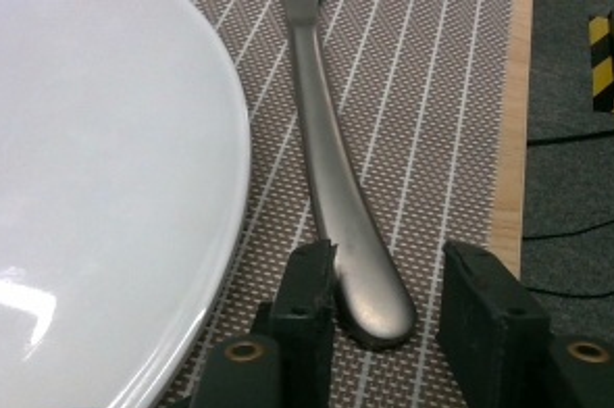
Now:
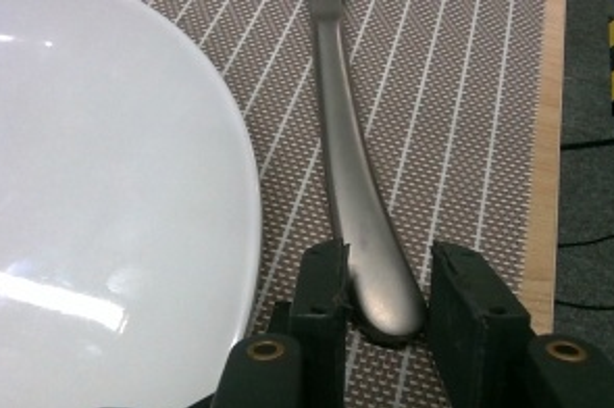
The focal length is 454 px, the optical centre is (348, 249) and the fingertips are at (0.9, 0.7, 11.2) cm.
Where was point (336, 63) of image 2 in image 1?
[314, 67]
